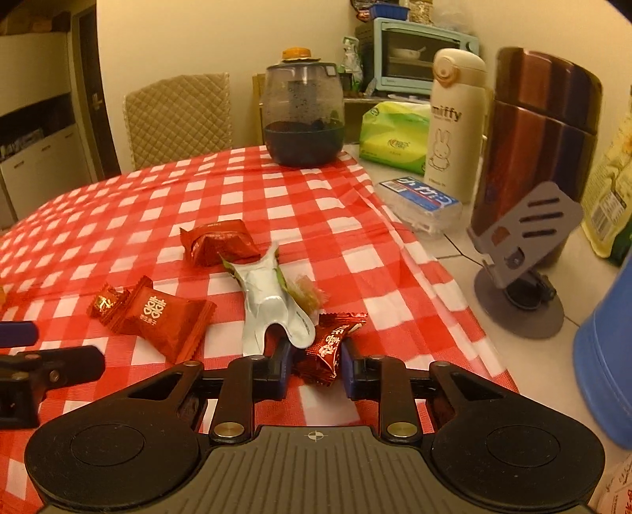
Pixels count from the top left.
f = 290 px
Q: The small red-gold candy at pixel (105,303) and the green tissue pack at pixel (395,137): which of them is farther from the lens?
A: The green tissue pack.
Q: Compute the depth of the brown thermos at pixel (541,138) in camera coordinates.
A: 0.169 metres.
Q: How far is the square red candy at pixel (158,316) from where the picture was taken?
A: 0.167 metres.
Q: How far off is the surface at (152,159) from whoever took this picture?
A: 0.961 metres.
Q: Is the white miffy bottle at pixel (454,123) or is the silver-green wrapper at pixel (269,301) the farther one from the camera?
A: The white miffy bottle.
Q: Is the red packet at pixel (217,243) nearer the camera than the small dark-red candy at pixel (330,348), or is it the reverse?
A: The small dark-red candy.
